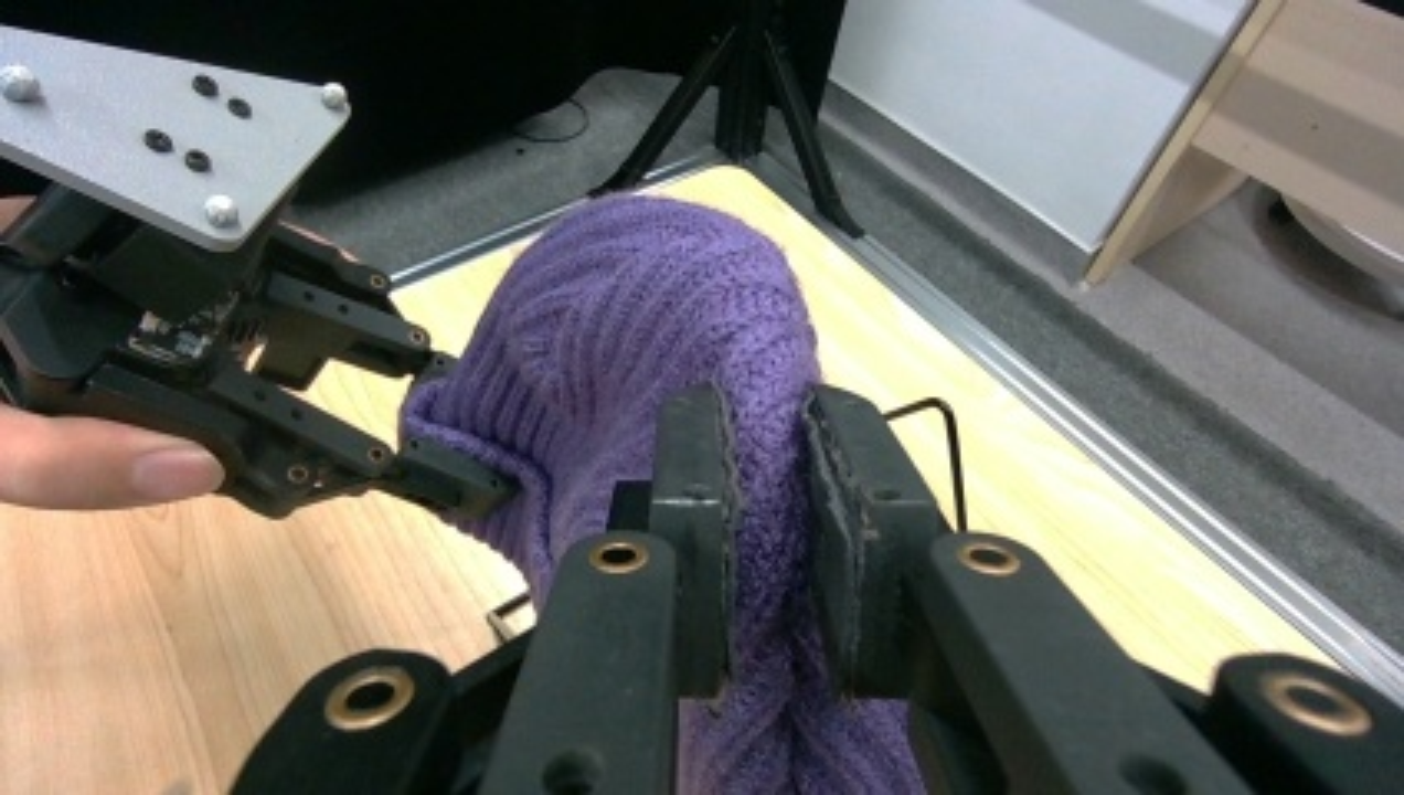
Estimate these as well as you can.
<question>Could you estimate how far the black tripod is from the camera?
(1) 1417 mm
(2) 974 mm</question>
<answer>(1)</answer>
